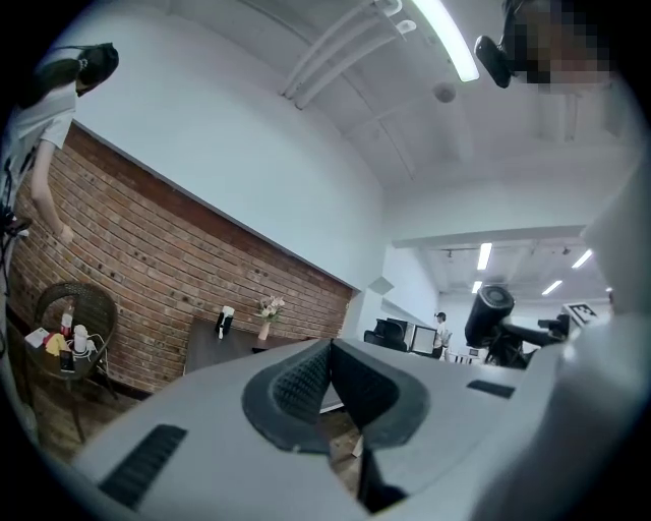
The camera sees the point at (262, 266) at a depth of 113.5 cm.
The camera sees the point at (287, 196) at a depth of 114.0 cm.
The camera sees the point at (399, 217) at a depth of 197.4 cm.
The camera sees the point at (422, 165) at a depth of 184.2 cm.
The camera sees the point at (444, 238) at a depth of 148.7 cm.
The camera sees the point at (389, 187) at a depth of 228.0 cm.
